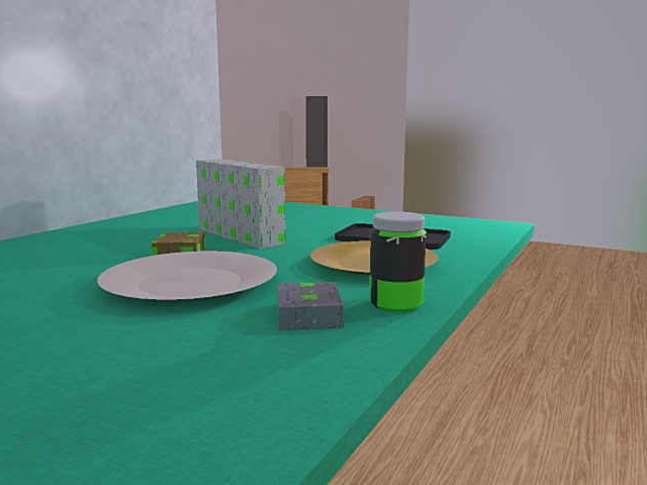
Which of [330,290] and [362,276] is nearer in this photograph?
[330,290]

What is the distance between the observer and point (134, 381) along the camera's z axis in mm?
522

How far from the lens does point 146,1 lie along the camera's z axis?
52.72 inches

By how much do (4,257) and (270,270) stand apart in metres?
0.483

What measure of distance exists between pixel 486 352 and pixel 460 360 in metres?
0.176

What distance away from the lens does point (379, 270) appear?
69.1 cm

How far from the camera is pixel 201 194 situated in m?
1.158

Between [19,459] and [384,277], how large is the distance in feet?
1.374

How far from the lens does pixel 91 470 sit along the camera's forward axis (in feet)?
1.289

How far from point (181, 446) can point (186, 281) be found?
41.5 centimetres

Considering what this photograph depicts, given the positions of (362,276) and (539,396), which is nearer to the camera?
(362,276)

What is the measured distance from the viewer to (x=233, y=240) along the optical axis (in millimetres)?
1086

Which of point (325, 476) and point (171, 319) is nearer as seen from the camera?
point (325, 476)

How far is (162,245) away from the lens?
94.7cm

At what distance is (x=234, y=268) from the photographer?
87.0cm

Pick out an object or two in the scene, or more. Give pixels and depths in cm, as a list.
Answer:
- plate (187,275): 84.4 cm
- jar (397,261): 67.8 cm
- box (309,306): 63.8 cm

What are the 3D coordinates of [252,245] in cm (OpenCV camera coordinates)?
(-13.0, 0.5, 104.0)

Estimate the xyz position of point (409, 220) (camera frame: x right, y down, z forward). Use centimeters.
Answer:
(10.3, -2.6, 67.2)
